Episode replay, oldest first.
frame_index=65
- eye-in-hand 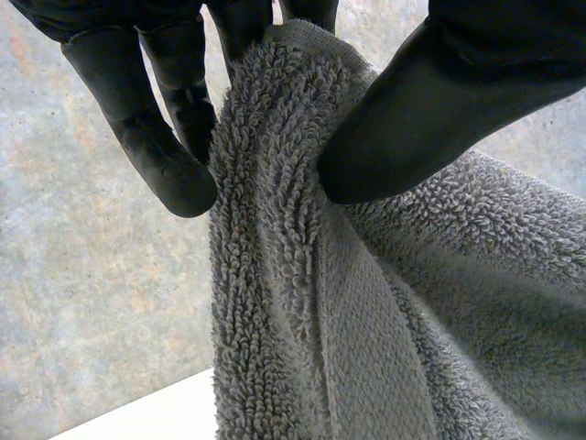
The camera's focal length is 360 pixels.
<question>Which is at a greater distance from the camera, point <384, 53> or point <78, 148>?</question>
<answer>Point <384, 53> is the farther one.</answer>
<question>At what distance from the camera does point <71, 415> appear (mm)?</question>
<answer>That's 568 mm.</answer>
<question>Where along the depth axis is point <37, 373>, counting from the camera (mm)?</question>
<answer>Close to 557 mm.</answer>
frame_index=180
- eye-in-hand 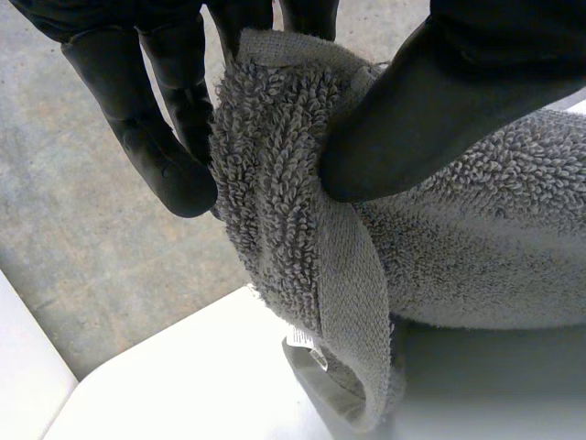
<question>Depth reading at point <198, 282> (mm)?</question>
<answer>Maybe 649 mm.</answer>
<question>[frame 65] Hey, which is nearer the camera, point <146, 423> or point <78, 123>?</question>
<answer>Should be point <146, 423>.</answer>
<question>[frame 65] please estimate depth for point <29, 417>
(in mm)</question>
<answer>About 554 mm.</answer>
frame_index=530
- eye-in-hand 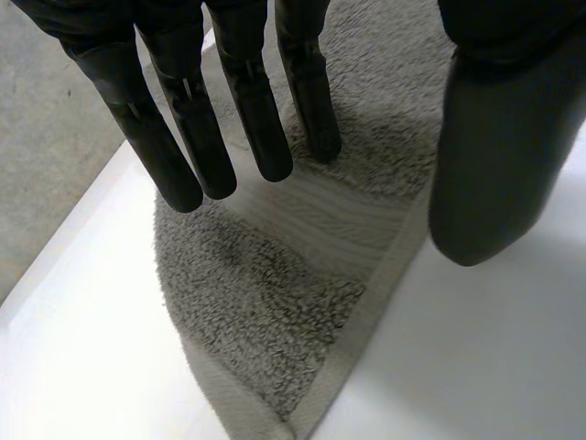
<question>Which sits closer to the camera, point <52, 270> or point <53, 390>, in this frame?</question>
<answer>Point <53, 390> sits closer.</answer>
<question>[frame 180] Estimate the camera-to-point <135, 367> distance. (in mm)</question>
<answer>It's about 530 mm away.</answer>
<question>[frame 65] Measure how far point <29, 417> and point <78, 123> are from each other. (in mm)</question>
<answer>Just about 468 mm.</answer>
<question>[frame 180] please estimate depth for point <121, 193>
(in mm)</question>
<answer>Estimated at 602 mm.</answer>
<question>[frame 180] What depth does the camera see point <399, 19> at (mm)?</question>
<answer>683 mm, roughly.</answer>
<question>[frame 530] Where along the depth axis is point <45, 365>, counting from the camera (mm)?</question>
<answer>Depth: 277 mm.</answer>
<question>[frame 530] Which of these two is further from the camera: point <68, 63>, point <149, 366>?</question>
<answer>Point <68, 63> is further away.</answer>
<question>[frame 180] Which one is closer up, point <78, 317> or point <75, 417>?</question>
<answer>Point <75, 417> is closer to the camera.</answer>
